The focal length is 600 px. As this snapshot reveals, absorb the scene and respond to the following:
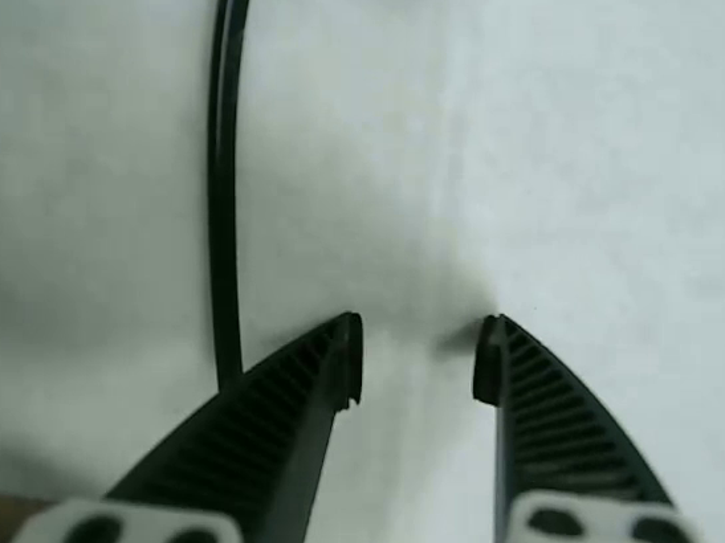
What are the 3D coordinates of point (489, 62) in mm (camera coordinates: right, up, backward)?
(23, 37, -104)

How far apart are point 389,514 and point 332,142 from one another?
8.8cm

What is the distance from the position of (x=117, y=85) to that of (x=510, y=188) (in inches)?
2.85

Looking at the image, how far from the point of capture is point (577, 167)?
0.112 metres

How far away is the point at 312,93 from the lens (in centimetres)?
10.5

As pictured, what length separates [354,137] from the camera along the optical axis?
10.8cm

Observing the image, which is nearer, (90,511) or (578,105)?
(90,511)

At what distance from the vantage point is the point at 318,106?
0.348 ft

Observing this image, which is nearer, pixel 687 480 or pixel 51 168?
pixel 51 168

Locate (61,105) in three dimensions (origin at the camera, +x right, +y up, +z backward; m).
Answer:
(-0.051, 0.028, -0.105)

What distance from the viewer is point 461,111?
107 millimetres

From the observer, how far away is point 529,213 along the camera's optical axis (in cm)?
11.5

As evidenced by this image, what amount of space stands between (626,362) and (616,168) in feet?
0.144

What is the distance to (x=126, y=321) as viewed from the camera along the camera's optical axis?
0.121 metres

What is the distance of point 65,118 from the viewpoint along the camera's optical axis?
4.16 inches

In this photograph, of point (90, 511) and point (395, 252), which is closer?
point (90, 511)

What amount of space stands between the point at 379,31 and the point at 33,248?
0.074 meters

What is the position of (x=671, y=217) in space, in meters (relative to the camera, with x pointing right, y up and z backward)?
(0.062, 0.011, -0.117)

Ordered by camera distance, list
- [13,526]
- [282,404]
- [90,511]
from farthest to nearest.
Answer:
1. [13,526]
2. [282,404]
3. [90,511]

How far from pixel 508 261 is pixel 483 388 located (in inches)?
1.02

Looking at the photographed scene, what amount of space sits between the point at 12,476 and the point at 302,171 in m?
0.092

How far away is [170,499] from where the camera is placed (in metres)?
0.081

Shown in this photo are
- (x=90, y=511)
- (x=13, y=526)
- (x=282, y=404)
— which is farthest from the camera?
(x=13, y=526)
